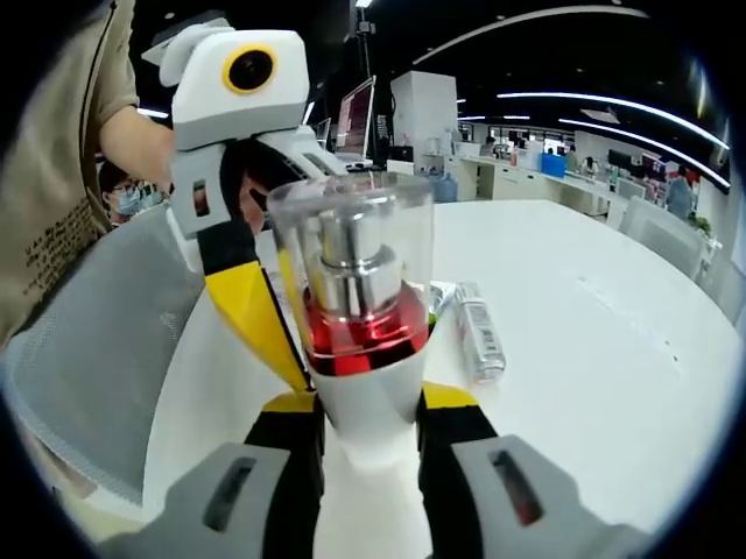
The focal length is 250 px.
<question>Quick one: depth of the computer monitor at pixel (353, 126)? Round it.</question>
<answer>The depth is 62 cm.</answer>
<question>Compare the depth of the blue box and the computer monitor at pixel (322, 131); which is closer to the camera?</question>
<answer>Looks like the computer monitor.</answer>
